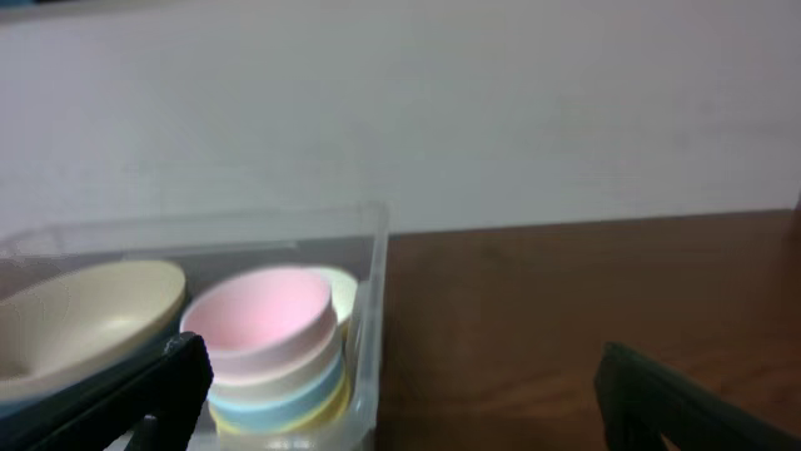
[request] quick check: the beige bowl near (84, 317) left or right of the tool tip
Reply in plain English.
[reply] From what I can see, left.
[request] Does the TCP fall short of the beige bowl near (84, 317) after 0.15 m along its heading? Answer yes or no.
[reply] yes
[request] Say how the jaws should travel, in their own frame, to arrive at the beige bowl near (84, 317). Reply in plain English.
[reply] The gripper should go 0.299 m to the left, 0.169 m down and 0.237 m forward.
